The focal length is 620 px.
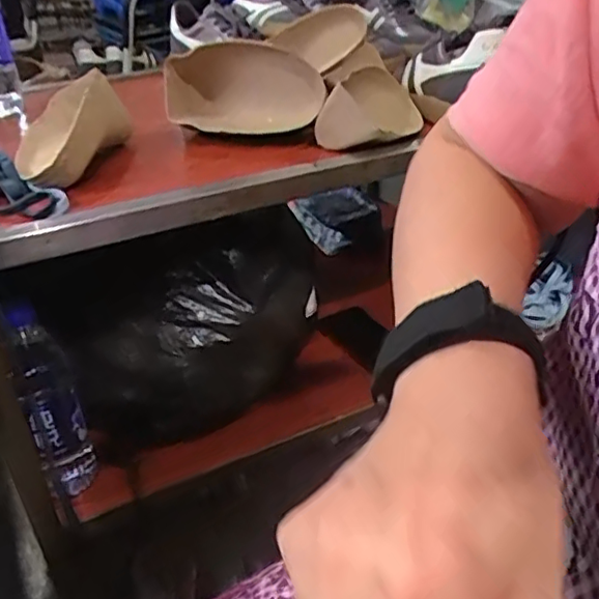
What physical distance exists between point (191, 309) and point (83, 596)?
62.2 centimetres

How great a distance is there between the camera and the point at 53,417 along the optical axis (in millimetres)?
626

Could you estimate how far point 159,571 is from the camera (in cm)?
98.6

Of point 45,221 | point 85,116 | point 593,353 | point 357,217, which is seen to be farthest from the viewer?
point 357,217

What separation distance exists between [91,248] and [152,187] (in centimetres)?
15.8

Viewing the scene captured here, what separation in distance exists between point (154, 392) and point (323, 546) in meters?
0.565

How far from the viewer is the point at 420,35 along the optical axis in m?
1.046

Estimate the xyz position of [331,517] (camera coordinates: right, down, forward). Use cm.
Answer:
(0.8, 5.8, 16.5)

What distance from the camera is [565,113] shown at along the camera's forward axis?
10.72 inches

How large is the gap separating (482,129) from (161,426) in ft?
1.720

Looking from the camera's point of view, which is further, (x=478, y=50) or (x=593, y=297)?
(x=478, y=50)

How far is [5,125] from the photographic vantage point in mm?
864

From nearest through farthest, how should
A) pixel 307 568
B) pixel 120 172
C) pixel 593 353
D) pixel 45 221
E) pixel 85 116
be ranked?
pixel 307 568 → pixel 593 353 → pixel 45 221 → pixel 85 116 → pixel 120 172

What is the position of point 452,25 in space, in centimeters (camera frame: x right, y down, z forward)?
(38.2, -68.4, 155.1)

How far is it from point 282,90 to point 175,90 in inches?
4.69

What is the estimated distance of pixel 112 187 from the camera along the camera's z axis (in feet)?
2.024

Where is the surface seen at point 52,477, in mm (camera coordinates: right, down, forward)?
(-269, 193, 676)

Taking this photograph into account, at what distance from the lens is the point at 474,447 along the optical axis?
0.566ft

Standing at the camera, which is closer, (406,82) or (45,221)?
(45,221)

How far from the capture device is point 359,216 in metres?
1.110

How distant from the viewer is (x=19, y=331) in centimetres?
59.7
